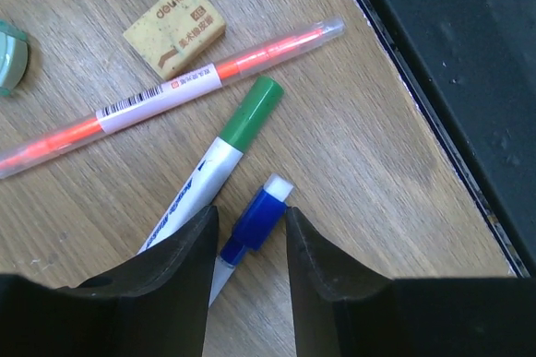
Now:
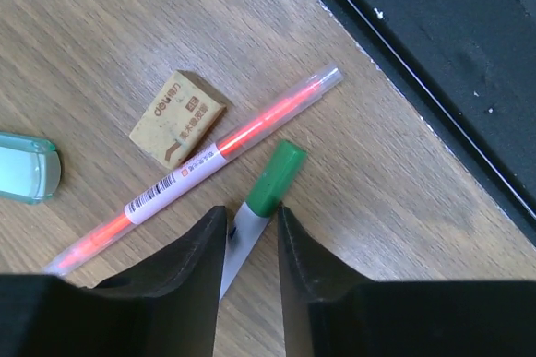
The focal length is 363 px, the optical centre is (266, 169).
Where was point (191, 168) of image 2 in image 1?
[183, 81]
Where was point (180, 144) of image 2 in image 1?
[177, 51]
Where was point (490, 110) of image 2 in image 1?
[453, 80]
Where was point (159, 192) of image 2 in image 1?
[141, 100]
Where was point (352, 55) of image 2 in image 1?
[349, 8]
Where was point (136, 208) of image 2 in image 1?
[110, 113]
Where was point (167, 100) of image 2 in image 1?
[172, 4]
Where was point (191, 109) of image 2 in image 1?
[196, 18]
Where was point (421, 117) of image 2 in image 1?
[399, 75]
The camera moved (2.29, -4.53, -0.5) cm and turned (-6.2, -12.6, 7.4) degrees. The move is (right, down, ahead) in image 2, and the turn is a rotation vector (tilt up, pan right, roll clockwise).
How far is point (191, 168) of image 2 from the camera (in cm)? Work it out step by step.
In image 1: (183, 81)
Lens distortion: small
Corrected for the turn = (183, 81) rotated by (6.2, 12.6, -7.4) degrees = (250, 48)
Disparity in y = 48 − 168 = -120 px
Pixels from centre = 48 − 169 = -121 px
Depth = (focal length × move down − pixels from centre × move ahead) / disparity = (363 × (-4.53) − (-121) × (-0.5)) / (-120) = (-1644.39 − 60.5) / (-120) = -1704.89 / (-120) = 14.2 cm
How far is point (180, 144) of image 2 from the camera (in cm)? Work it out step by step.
In image 1: (177, 51)
Lens distortion: small
Corrected for the turn = (177, 51) rotated by (6.2, 12.6, -7.4) degrees = (240, 18)
Disparity in y = 18 − 144 = -126 px
Pixels from centre = 18 − 169 = -151 px
Depth = (focal length × move down − pixels from centre × move ahead) / disparity = (363 × (-4.53) − (-151) × (-0.5)) / (-126) = (-1644.39 − 75.5) / (-126) = -1719.89 / (-126) = 13.6 cm
